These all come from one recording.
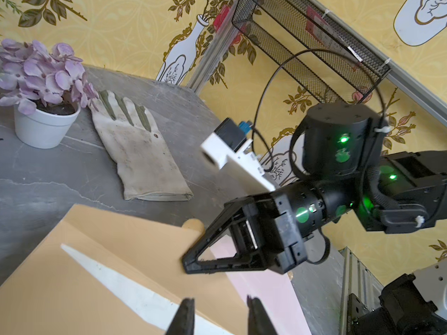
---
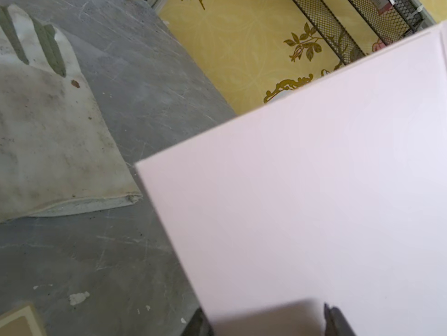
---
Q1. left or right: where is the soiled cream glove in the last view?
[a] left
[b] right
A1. [a] left

